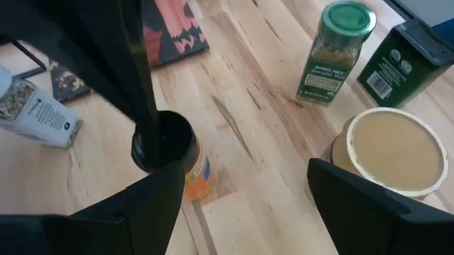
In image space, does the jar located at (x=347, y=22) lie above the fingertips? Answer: Yes.
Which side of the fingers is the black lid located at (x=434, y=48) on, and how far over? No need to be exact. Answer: It comes to 17 centimeters to the right.
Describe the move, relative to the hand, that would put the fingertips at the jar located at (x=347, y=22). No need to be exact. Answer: Head 9 centimeters to the right, 8 centimeters up and 11 centimeters forward.
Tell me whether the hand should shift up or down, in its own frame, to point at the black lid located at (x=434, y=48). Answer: To aim directly at the black lid located at (x=434, y=48), the end effector must shift, in its own frame, up.
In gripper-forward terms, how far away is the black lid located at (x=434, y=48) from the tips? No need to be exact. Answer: 12 centimeters forward.
